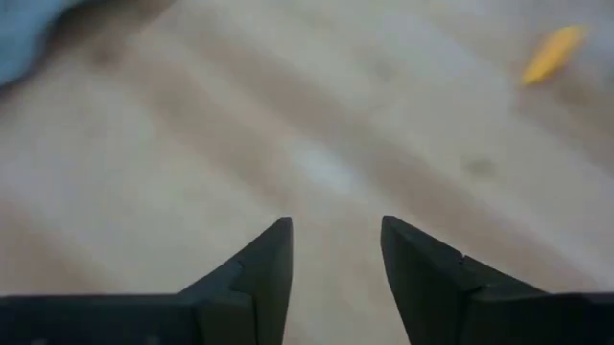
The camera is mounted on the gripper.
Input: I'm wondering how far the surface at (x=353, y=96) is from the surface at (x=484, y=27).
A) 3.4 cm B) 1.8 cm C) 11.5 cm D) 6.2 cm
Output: C) 11.5 cm
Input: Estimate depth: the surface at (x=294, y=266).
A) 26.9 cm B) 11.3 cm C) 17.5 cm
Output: C) 17.5 cm
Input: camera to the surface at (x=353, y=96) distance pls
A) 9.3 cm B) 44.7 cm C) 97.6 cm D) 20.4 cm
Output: D) 20.4 cm
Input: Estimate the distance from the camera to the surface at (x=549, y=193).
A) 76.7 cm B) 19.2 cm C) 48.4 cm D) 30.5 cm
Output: B) 19.2 cm
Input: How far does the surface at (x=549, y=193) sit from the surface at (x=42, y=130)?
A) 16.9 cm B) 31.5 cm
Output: B) 31.5 cm
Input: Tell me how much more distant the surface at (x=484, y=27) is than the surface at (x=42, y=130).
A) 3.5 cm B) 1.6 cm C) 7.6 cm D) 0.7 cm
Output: A) 3.5 cm
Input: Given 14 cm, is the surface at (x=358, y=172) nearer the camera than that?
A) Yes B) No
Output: B) No
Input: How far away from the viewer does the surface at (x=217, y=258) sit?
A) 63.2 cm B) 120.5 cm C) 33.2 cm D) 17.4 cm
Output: D) 17.4 cm
